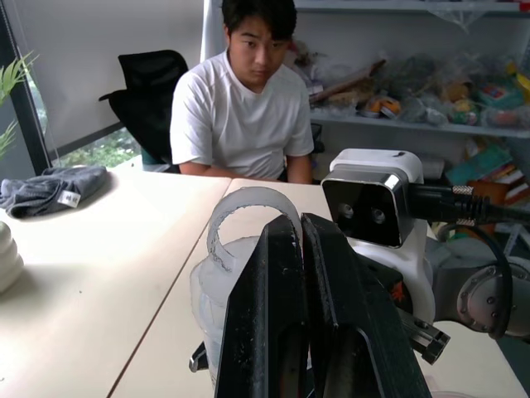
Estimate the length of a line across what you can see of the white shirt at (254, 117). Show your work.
Real span ≈ 45.6 cm
Edges: (173, 103), (309, 127)
Span in pixels = √((309 - 173)² + (127 - 103)²) = 138 px
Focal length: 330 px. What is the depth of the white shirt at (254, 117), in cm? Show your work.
Depth = focal length · real span / span in pixels = 330 · 45.6 / 138 = 109.0 cm
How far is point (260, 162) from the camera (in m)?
1.11
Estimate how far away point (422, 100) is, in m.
1.46
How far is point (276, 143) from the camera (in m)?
1.09
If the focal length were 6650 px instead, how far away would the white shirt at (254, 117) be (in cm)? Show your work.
Depth = focal length · real span / span in pixels = 6650 · 45.6 / 138 = 2197.4 cm
